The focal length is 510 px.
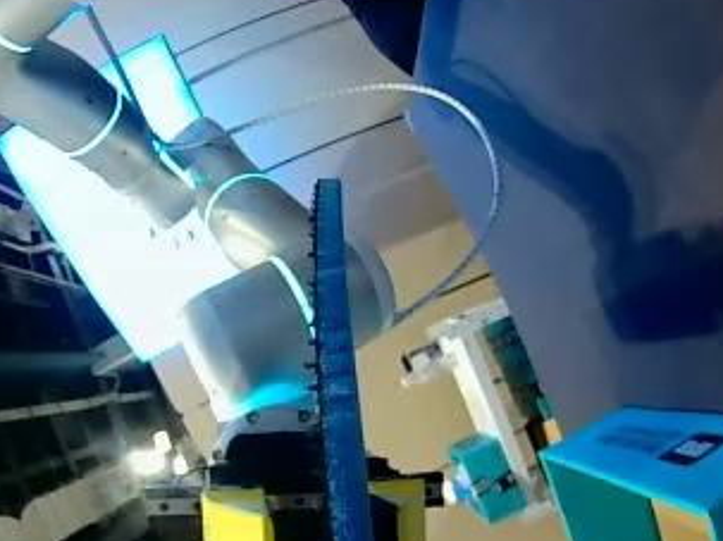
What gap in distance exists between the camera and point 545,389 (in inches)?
35.13

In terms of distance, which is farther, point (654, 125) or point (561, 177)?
point (561, 177)

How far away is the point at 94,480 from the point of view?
15.093 ft

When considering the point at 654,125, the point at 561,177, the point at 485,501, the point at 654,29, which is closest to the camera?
the point at 654,29

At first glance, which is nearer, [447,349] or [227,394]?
[227,394]

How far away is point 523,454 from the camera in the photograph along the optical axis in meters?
1.669

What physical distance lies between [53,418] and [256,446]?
552.9 cm

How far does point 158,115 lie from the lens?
4.948ft

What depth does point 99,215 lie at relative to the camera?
155.6cm

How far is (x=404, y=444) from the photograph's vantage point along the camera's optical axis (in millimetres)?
2221

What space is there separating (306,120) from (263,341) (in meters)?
1.972

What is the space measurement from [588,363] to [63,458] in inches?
209.81

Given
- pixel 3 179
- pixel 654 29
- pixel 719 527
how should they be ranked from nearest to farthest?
1. pixel 719 527
2. pixel 654 29
3. pixel 3 179

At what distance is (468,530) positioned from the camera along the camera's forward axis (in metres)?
2.233

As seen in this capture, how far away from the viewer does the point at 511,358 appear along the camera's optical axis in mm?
1831

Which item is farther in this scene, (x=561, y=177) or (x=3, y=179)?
(x=3, y=179)

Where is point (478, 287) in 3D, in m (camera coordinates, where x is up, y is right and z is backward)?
(-0.064, 0.520, -2.225)

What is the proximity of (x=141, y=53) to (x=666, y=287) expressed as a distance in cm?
156.2

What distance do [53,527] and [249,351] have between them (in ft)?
16.492

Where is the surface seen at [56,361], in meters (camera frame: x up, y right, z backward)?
(-0.829, -3.450, -4.903)

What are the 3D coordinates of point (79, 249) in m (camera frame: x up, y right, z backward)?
(0.124, -0.967, -1.569)

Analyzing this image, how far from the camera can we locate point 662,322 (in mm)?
463

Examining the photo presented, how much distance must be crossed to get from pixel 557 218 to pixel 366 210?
1603mm
